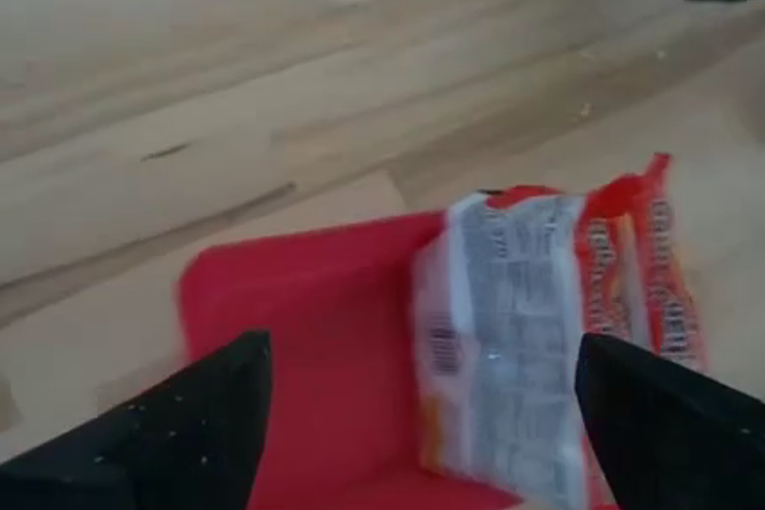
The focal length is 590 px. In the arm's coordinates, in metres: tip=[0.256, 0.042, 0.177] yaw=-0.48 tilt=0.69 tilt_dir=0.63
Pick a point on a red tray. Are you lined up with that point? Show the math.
Red tray: at (309, 334)
Where the gripper would land if lowered vertically: (263, 391)
Gap right in the image ≈ 0.021 m
Gap up in the image ≈ 0.028 m
Image right, in the arm's axes = (cos(yaw), sin(yaw)) = (cos(-0.48), sin(-0.48)) = (0.887, -0.462)
Image up, in the arm's axes = (-sin(yaw), cos(yaw)) = (0.462, 0.887)
Move = gap right × image right + gap up × image up = 0.021 × (0.887, -0.462) + 0.028 × (0.462, 0.887) = (0.032, 0.015) m
Goal = tip + move = (0.256, 0.042) + (0.032, 0.015) = (0.288, 0.057) m
Length of the move = √(0.032² + 0.015²) = 0.035 m
Lined up (within 0.02 m)? 0.035 ≥ 0.02, so no
